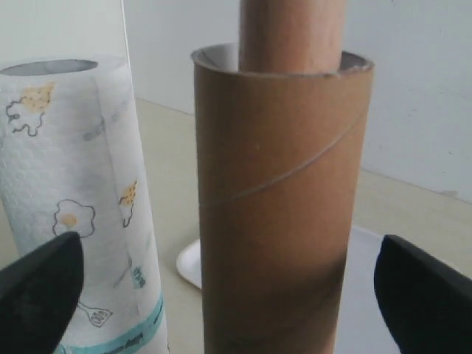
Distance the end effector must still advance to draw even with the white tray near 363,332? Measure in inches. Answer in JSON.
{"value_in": 6.1}
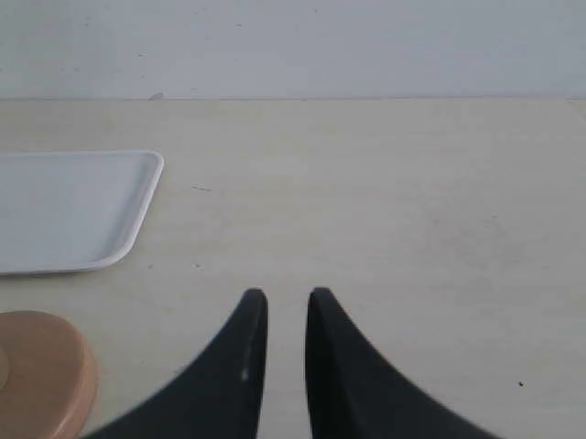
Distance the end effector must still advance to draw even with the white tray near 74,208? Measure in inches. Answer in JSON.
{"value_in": 12.7}
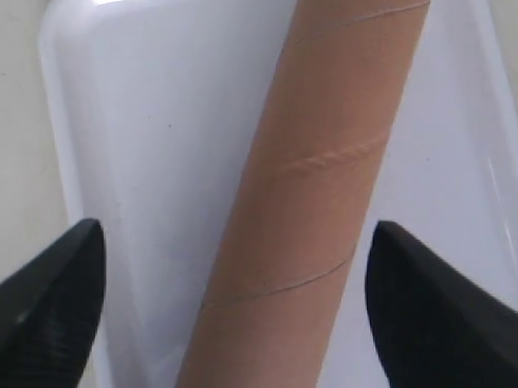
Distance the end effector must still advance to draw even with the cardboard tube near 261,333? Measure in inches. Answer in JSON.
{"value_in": 1.6}
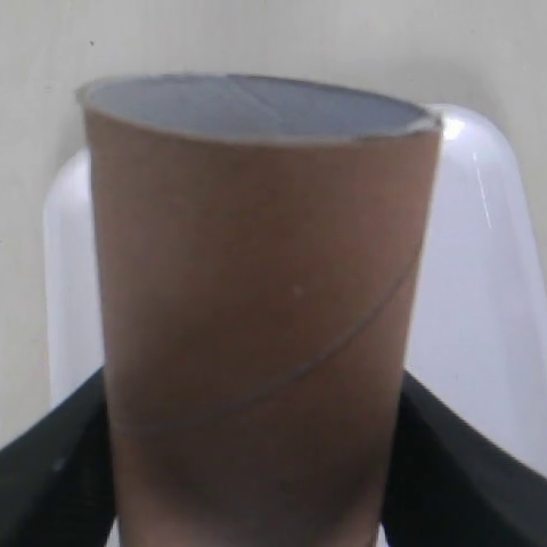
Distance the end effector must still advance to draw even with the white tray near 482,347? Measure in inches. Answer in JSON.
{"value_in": 3.8}
